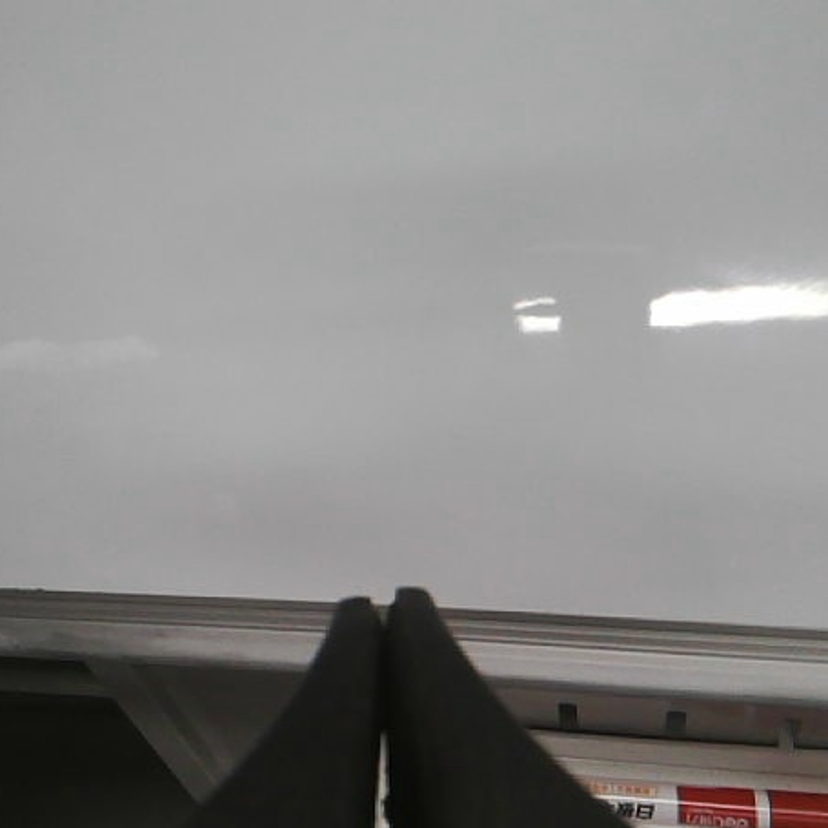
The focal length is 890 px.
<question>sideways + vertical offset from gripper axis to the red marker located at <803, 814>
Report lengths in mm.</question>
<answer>I'd say 157mm to the right and 185mm down.</answer>
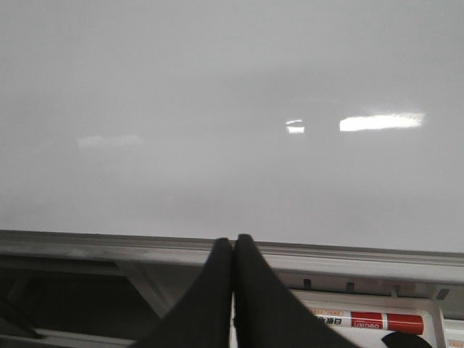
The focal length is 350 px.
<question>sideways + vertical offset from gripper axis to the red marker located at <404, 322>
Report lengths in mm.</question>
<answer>I'd say 161mm to the right and 184mm down.</answer>
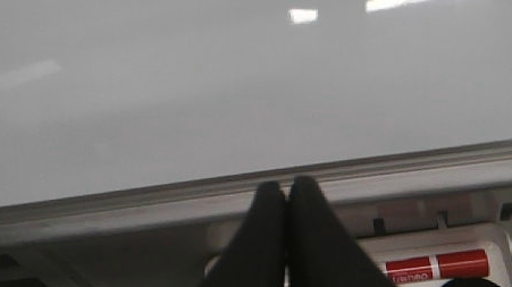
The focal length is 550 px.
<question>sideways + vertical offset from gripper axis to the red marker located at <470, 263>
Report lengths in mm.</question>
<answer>I'd say 118mm to the right and 171mm down.</answer>
